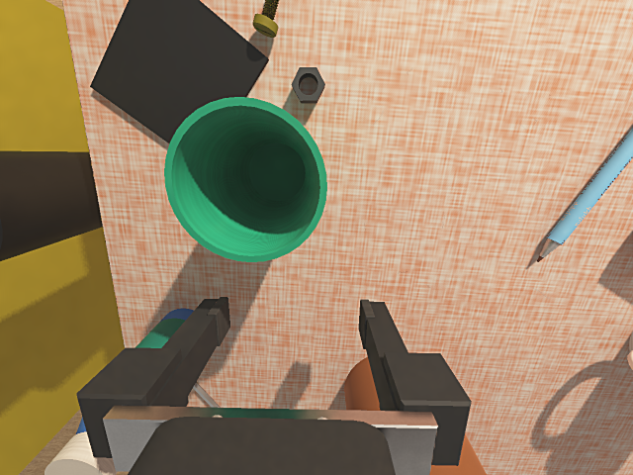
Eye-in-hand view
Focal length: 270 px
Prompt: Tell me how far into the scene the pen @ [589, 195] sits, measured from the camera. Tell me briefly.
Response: I'd say 0.195 metres.

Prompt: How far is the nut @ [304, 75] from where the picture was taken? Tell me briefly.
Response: The nut @ [304, 75] sits about 0.174 metres away.

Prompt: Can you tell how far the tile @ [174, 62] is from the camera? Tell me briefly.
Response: I'd estimate 0.175 metres.

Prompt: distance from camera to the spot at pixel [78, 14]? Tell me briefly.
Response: 0.171 metres from the camera.

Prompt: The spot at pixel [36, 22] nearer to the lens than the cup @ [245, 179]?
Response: No.

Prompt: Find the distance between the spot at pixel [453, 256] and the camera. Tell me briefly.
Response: I'd estimate 0.219 metres.

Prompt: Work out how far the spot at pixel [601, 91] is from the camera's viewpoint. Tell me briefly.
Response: Somewhere near 0.183 metres.

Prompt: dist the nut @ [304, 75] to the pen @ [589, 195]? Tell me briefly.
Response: I get 0.223 metres.

